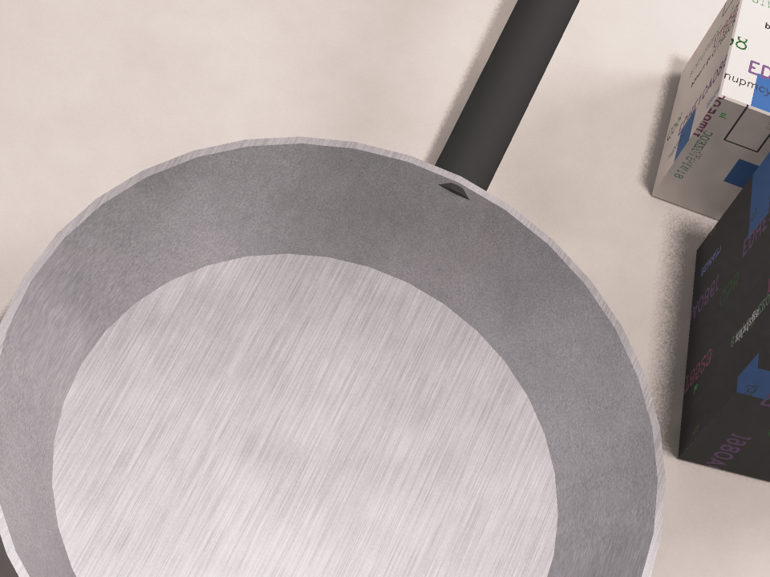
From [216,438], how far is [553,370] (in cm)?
13.0

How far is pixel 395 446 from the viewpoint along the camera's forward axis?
74.7 centimetres

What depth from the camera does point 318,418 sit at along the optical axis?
745 mm

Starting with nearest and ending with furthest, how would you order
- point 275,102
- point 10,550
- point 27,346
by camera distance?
point 10,550, point 27,346, point 275,102

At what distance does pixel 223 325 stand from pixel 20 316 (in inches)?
3.47

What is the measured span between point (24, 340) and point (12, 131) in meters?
0.113

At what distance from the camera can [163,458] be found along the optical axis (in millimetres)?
723

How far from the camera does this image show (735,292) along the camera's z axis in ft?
2.482

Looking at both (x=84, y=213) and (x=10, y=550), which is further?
(x=84, y=213)

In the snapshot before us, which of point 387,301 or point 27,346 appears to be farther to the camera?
point 387,301

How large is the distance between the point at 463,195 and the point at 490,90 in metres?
0.045

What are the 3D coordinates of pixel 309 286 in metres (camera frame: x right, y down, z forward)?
(-0.029, -0.001, 0.771)

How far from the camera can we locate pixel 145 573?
702 mm

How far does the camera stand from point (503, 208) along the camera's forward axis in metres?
0.758

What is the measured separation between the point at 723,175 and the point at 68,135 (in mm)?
259

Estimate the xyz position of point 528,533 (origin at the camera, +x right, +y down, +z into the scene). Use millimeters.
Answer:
(52, 90, 743)

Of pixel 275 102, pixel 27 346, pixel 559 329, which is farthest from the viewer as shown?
pixel 275 102

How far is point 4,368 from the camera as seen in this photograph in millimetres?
685

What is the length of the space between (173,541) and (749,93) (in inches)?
10.84

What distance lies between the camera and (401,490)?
73.9 cm

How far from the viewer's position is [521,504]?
0.748m

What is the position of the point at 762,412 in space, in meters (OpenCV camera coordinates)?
(0.137, 0.045, 0.735)

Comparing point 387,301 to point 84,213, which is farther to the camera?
point 387,301
